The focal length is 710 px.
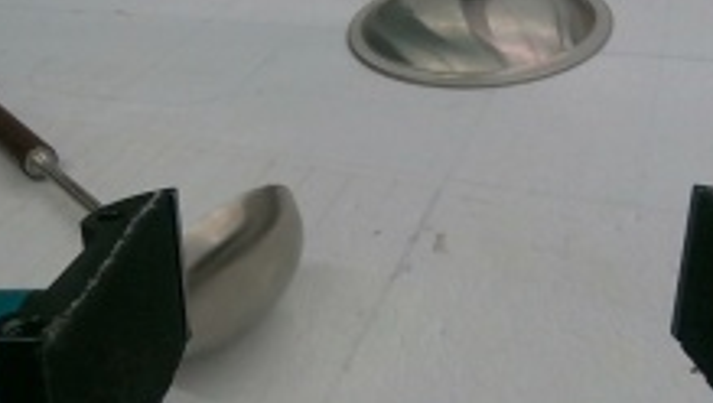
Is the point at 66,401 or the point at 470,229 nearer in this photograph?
the point at 66,401

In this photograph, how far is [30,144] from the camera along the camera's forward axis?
1.077 ft

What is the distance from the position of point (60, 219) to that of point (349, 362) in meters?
0.155

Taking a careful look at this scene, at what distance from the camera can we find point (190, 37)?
0.438m

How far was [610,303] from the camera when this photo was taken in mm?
229

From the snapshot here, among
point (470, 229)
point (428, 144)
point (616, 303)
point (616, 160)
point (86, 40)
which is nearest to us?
point (616, 303)

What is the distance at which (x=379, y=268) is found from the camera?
0.254 meters

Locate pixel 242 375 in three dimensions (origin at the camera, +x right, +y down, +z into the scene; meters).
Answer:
(-0.036, 0.055, 0.224)

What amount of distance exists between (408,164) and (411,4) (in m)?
0.146

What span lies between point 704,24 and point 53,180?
33.4cm

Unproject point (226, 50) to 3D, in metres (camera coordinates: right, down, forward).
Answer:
(-0.076, -0.089, 0.415)

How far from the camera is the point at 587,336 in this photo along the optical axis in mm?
220

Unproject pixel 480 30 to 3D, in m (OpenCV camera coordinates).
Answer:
(0.065, -0.090, 0.373)

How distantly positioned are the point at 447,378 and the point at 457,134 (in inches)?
5.26

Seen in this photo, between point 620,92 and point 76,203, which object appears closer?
point 76,203

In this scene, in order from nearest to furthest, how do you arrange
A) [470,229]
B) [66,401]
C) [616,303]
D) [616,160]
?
[66,401] < [616,303] < [470,229] < [616,160]

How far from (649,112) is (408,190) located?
0.380 ft

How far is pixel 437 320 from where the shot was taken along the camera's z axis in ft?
0.760

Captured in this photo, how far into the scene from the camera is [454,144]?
1.018 feet

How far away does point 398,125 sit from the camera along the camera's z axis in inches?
12.94

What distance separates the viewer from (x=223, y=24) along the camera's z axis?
0.447 meters

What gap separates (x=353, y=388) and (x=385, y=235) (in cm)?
7.1

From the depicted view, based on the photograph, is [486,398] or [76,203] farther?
[76,203]
